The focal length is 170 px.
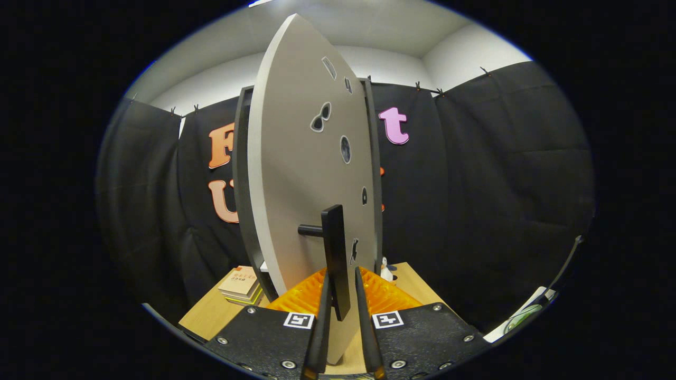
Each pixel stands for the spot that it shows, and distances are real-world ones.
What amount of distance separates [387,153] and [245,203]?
0.81m

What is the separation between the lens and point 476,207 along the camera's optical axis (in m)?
0.84

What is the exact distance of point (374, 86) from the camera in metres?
0.87

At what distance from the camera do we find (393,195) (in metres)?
0.94

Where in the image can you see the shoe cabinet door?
[301, 174]

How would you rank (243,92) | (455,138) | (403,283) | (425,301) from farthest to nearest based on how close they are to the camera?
(455,138), (403,283), (425,301), (243,92)

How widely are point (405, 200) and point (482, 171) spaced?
0.55 meters

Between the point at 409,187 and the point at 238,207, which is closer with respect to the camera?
the point at 238,207

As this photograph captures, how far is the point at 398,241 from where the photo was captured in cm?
96.3

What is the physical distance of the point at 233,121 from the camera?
0.82m

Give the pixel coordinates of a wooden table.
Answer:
(208, 316)

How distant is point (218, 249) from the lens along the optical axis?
2.878 ft

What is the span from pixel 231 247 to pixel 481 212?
157.3 centimetres

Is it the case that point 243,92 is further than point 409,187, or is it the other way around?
point 409,187

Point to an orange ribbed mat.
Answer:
(385, 298)

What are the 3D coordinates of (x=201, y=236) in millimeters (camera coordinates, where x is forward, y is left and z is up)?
(855, 960, -306)

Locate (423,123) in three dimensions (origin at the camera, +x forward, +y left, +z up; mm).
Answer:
(880, -489, 509)

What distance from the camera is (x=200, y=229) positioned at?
85.3 cm

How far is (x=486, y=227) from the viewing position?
76.1 centimetres

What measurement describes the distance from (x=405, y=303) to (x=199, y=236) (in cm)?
129.8
